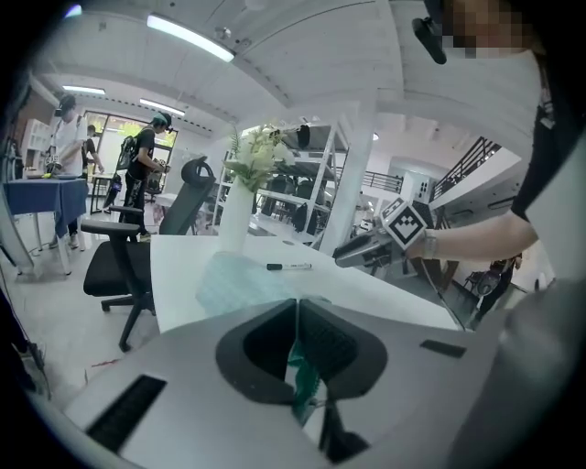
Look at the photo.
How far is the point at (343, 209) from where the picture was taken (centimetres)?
154.5 cm.
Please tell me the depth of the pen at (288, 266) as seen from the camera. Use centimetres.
37.2 cm.
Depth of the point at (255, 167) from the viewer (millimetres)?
254 mm.
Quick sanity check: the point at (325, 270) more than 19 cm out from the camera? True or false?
True.
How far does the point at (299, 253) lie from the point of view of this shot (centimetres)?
54.5 cm.
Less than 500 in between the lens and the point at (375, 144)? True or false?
True.
